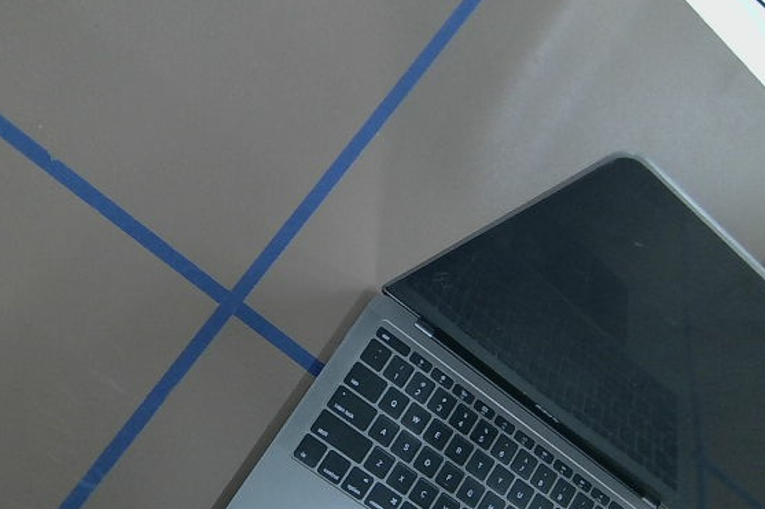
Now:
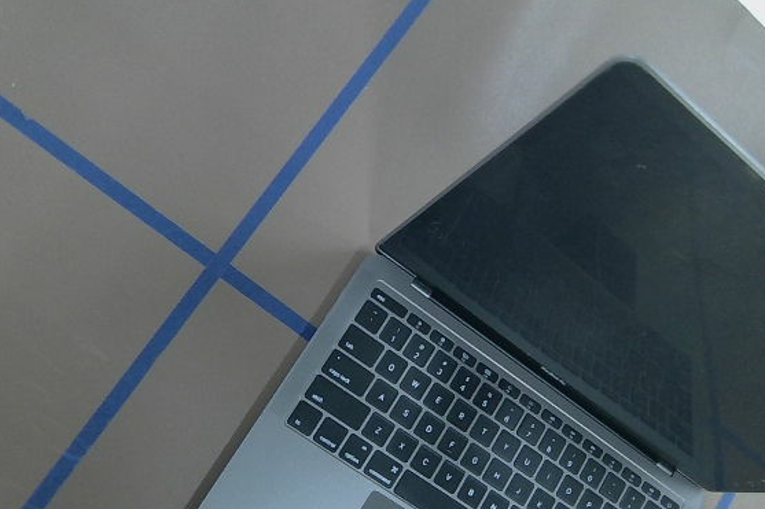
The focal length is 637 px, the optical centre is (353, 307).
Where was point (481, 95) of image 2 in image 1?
[487, 143]
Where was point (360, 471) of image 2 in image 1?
[361, 502]
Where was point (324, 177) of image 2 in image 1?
[335, 220]
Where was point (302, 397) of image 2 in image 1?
[308, 430]
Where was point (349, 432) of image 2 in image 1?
[352, 465]
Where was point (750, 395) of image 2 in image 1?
[732, 445]
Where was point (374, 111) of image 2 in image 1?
[384, 157]
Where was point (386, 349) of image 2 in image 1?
[389, 385]
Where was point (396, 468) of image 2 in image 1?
[395, 500]
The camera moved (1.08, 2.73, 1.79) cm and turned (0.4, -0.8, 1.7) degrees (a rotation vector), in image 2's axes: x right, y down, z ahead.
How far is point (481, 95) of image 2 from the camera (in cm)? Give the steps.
Match in image 1: (487, 143)
Lens distortion: small
With the camera's turn undone = (487, 143) rotated by (-0.4, 0.8, -1.7) degrees = (491, 143)
Parallax in y = 143 - 95 = 48 px
Pixels from centre = 143 - 307 = -164 px
Depth = (focal length * move down - pixels from centre * move ahead) / parallax = (637 * 2.73 - (-164) * 1.79) / 48 = (1739.01 - (-293.56)) / 48 = 2032.57 / 48 = 42.3 cm
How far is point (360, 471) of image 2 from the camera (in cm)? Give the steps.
Match in image 1: (361, 502)
Lens distortion: small
With the camera's turn undone = (361, 502) rotated by (-0.4, 0.8, -1.7) degrees = (376, 506)
Parallax in y = 506 - 471 = 35 px
Pixels from centre = 506 - 307 = 199 px
Depth = (focal length * move down - pixels from centre * move ahead) / parallax = (637 * 2.73 - 199 * 1.79) / 35 = (1739.01 - 356.21) / 35 = 1382.8 / 35 = 39.5 cm
